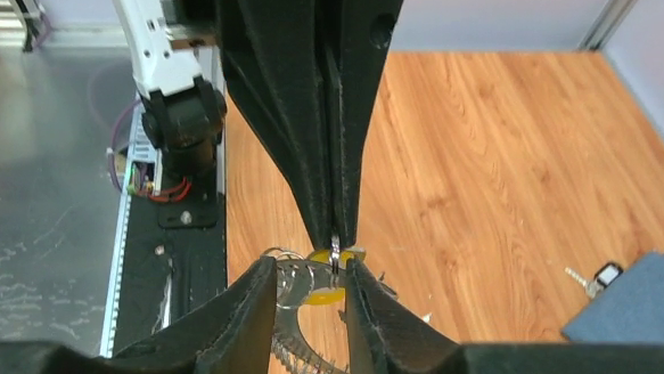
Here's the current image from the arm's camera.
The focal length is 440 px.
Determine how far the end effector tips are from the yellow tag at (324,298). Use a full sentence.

The gap from the gripper tips to the yellow tag at (324,298) is around 29 millimeters.

